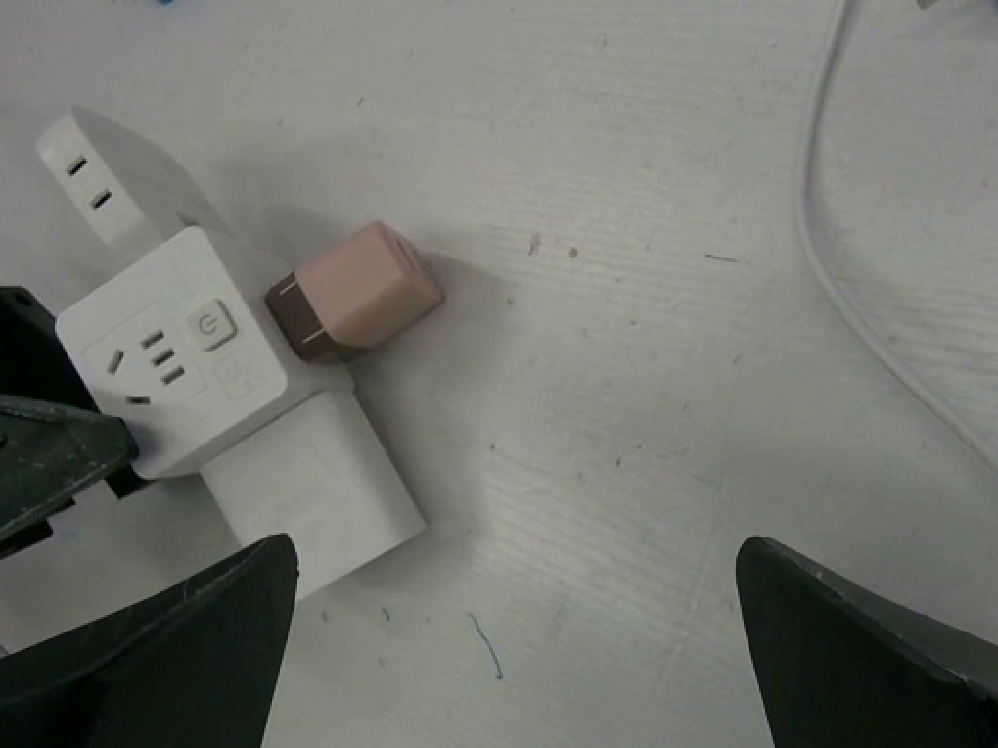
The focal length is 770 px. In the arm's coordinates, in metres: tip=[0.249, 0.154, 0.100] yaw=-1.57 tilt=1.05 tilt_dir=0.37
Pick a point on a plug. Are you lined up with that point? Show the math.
Plug: at (122, 181)
Going straight down, the gripper lands at: (680, 540)
Gap right in the picture ≈ -0.153 m
Gap up in the picture ≈ 0.112 m
Picture right, in the arm's axes = (cos(yaw), sin(yaw)) = (cos(-1.57), sin(-1.57)) = (0.001, -1.000)
Picture up, in the arm's axes = (-sin(yaw), cos(yaw)) = (1.000, 0.001)
Move = gap right × picture right + gap up × picture up = -0.153 × (0.001, -1.000) + 0.112 × (1.000, 0.001) = (0.112, 0.153) m
Target = tip + move = (0.249, 0.154) + (0.112, 0.153) = (0.361, 0.307) m
Length of the move = √(0.112² + 0.153²) = 0.190 m
Lined up (within 0.02 m)? 0.190 ≥ 0.02, so no
